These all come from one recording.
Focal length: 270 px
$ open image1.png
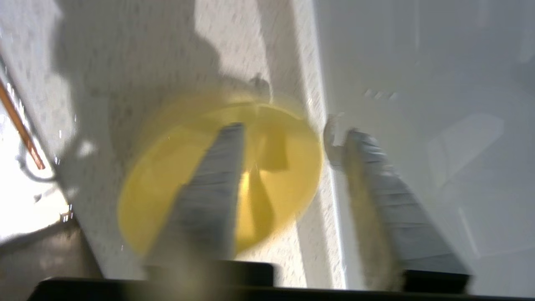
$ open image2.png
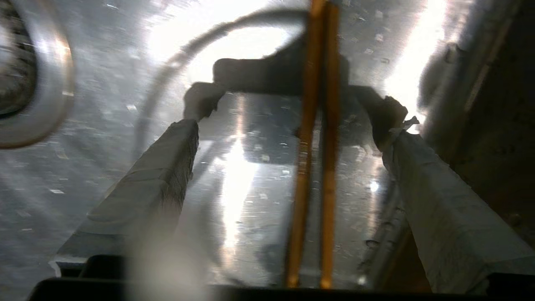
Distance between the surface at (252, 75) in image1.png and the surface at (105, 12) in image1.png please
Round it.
10 cm
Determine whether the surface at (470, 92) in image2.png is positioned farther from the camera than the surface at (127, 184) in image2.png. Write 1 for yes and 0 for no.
1
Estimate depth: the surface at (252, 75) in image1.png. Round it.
21 cm
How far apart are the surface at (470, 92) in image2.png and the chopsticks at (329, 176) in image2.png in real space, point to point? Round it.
8 cm
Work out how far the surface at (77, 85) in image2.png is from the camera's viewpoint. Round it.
13 cm
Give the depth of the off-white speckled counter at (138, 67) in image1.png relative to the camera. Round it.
17 cm
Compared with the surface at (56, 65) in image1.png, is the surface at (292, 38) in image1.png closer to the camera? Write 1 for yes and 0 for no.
0
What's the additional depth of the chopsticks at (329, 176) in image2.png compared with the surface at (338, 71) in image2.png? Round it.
2 cm
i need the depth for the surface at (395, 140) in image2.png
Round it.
12 cm
